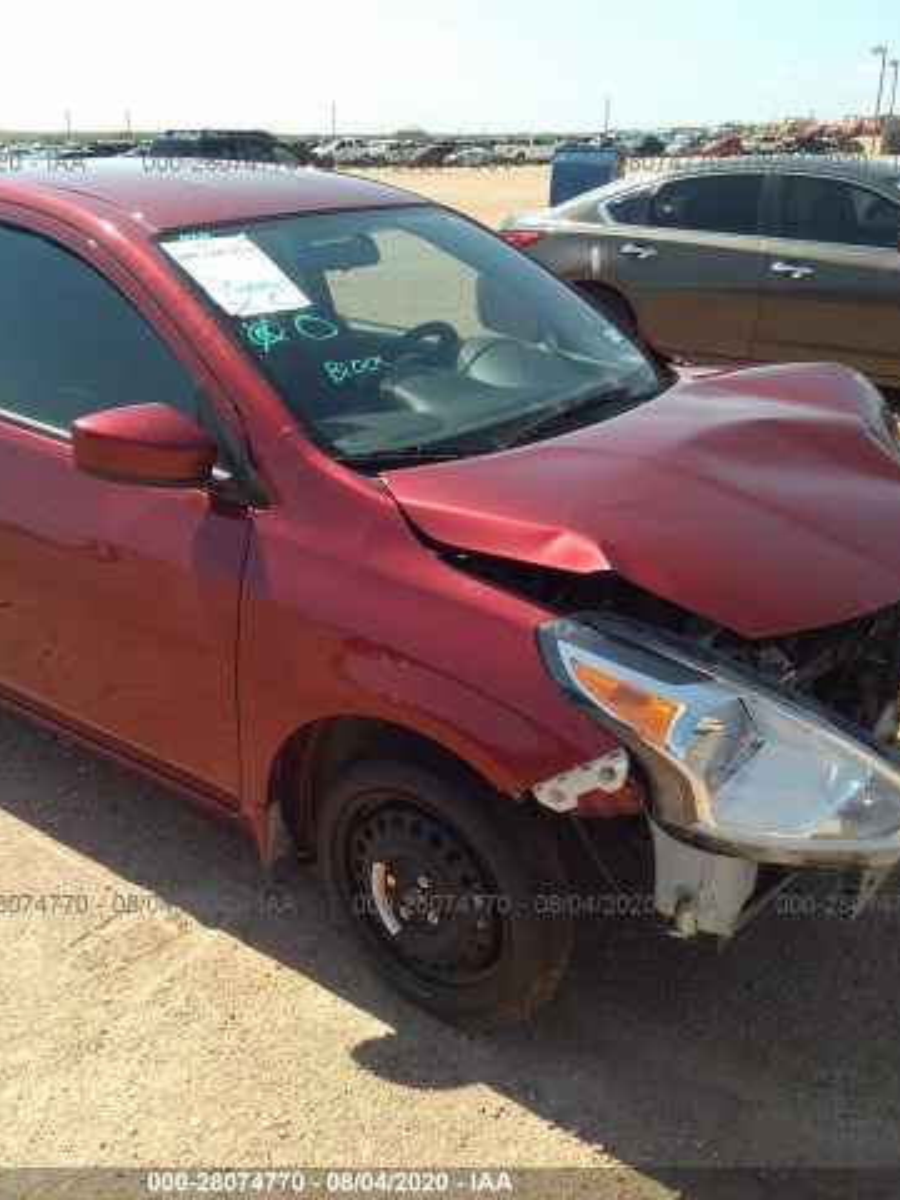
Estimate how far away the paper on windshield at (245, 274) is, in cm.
285.9
